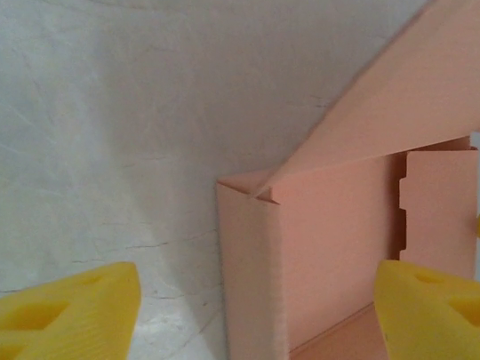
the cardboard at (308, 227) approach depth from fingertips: 7.9 cm
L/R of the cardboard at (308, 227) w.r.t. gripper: Right
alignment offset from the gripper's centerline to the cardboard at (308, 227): Right by 2.9 cm; down by 4.6 cm
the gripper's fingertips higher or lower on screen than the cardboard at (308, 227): Lower
